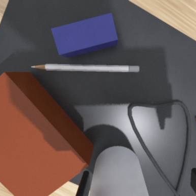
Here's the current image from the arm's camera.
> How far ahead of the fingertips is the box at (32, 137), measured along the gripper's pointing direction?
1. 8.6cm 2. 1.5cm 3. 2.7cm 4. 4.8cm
3
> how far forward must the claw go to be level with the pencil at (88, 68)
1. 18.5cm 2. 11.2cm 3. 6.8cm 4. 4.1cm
3
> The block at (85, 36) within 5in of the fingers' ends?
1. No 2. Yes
1
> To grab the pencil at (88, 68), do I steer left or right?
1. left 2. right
1
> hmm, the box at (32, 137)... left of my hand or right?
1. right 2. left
2
